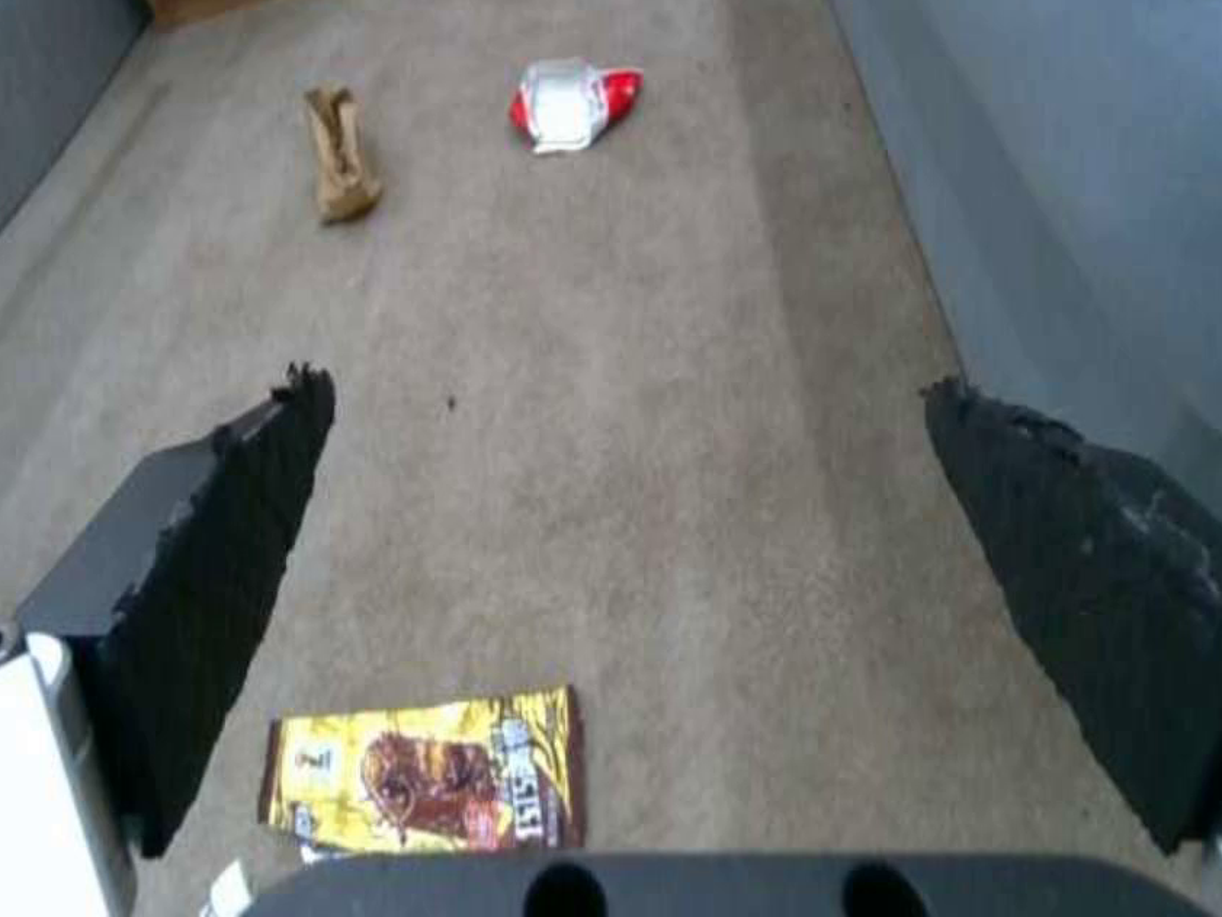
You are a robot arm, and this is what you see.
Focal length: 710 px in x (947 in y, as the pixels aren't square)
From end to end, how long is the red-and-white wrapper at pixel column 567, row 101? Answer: 148 mm.
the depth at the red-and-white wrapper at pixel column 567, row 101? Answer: 821 mm.
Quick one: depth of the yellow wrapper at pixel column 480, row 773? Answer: 443 mm.
